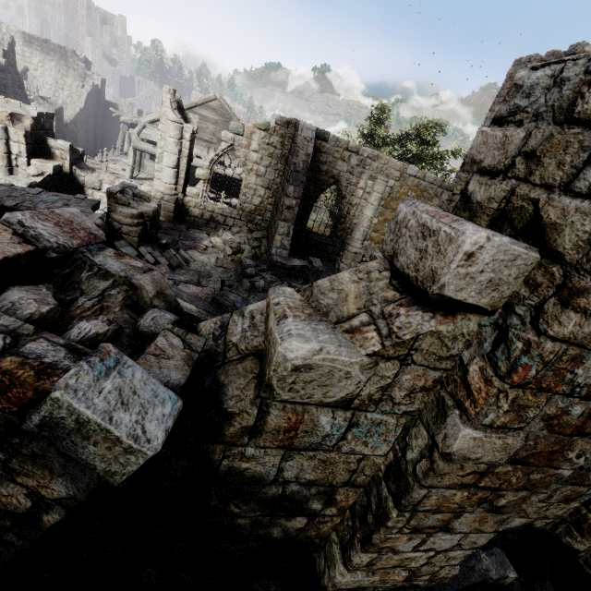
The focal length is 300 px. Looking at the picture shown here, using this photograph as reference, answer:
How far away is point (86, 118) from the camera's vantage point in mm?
29000

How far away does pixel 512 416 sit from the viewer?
1.79m

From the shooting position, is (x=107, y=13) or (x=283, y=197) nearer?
(x=283, y=197)

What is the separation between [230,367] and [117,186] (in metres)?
10.0

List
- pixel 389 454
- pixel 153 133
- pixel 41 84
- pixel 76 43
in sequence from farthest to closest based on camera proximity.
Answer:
pixel 76 43, pixel 41 84, pixel 153 133, pixel 389 454

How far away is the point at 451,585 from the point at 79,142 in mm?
38050

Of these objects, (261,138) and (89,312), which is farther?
(261,138)

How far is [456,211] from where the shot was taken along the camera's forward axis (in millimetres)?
2275

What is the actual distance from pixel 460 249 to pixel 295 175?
1155cm

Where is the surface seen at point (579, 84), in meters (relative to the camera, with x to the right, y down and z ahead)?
(1.54, -1.14, 1.60)

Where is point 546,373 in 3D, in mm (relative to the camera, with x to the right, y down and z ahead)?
(1375, 428, 1621)

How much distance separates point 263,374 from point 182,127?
1411 centimetres

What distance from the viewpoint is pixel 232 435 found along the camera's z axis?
2.02 metres

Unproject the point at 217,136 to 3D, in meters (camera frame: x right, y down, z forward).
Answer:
(-5.50, -11.22, 20.81)

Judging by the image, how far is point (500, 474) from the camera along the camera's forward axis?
2137 mm

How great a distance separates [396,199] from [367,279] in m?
15.5

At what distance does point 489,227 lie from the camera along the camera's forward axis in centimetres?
196

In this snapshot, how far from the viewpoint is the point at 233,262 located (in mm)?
12602

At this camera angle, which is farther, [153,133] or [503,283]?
[153,133]

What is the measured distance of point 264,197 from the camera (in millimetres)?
15016

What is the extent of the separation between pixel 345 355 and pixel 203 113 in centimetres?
2310

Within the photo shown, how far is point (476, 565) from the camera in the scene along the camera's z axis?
357 centimetres

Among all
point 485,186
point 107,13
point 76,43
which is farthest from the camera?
point 107,13
